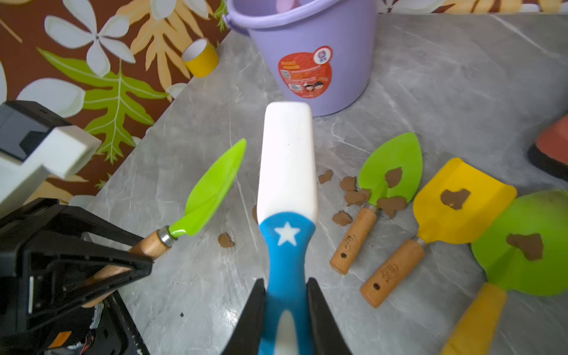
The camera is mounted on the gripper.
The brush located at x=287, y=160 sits 12 centimeters from the camera.
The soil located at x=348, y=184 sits 29 centimeters from the camera.
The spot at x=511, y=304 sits 19 centimeters from the camera.
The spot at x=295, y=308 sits 8 centimeters from the camera.
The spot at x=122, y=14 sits 46 centimeters from the camera.
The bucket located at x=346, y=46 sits 25 centimeters from the camera.
